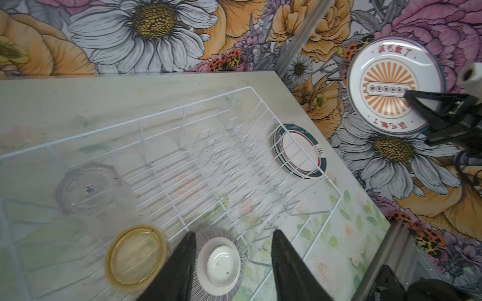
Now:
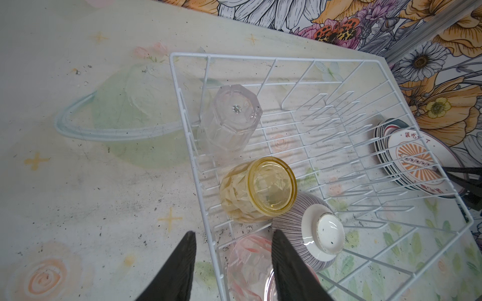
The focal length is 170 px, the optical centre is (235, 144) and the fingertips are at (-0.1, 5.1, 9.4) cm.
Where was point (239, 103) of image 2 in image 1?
[93, 181]
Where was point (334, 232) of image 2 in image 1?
[228, 261]
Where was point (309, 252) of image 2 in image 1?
[208, 292]
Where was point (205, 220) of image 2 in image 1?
out of view
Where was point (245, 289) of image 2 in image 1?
out of view
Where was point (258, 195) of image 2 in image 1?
[128, 275]
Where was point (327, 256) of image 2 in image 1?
[226, 289]
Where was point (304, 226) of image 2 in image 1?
[199, 269]
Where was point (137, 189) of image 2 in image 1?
out of view
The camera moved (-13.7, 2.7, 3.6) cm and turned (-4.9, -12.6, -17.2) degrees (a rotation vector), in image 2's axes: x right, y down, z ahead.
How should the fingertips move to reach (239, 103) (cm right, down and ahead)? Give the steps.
Match in image 1: (93, 181)
Lens distortion: small
Corrected for the turn = (93, 181) rotated by (4.9, 12.6, 17.2) degrees = (146, 130)
Disparity in x = 146 - 239 = -93 px
Pixels from centre = 146 - 235 = -89 px
Depth = (focal length * move right - pixels from centre * move ahead) / disparity = (170 * (-13.7) - (-89) * 3.6) / (-93) = (-2329 - (-320.4)) / (-93) = -2008.6 / (-93) = 21.6 cm
Right of the camera ≈ 0.6 cm
Down from the camera ≈ -5.0 cm
Offset = (right, down, depth) - fingertips = (0.6, -5.0, 21.6) - (-0.1, 5.1, 9.4) = (0.7, -10.1, 12.2) cm
If I closed now, would that point be between the fingertips? no
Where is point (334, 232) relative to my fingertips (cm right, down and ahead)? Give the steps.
Match in image 1: (228, 261)
Lens distortion: small
Corrected for the turn = (228, 261) rotated by (4.9, 12.6, 17.2) degrees = (234, 239)
Disparity in x = 234 - 334 = -100 px
Pixels from centre = 234 - 235 = -1 px
Depth = (focal length * move right - pixels from centre * move ahead) / disparity = (170 * (-13.7) - (-1) * 3.6) / (-100) = (-2329 - (-3.6)) / (-100) = -2325.4 / (-100) = 23.3 cm
Right of the camera ≈ 13.7 cm
Down from the camera ≈ 11.3 cm
Offset = (right, down, depth) - fingertips = (13.7, 11.3, 23.3) - (-0.1, 5.1, 9.4) = (13.8, 6.2, 13.9) cm
If I closed now, would that point be between the fingertips? no
